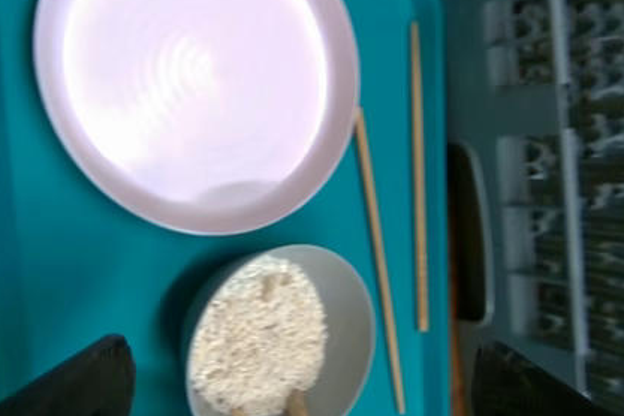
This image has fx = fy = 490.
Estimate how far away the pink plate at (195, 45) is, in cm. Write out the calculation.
Physical size ≈ 18.5 cm
Edge pixels: (38, 76), (358, 76)
Size in pixels = 358 − 38 = 320 px
Distance from the camera = focal length × physical size / size in pixels = 490 × 18.5 / 320 = 28.3 cm
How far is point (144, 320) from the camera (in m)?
0.27
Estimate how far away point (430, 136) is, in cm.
37.4
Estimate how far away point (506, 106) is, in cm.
33.9
